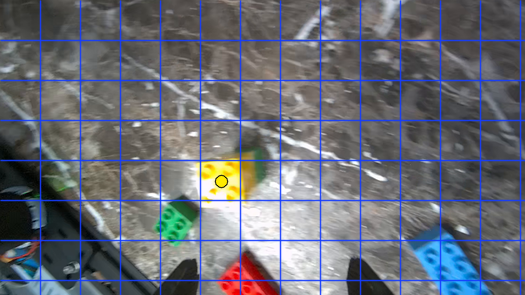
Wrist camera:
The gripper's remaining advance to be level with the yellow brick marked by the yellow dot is 9.0 centimeters.
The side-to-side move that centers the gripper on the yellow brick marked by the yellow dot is 4.0 centimeters to the left.
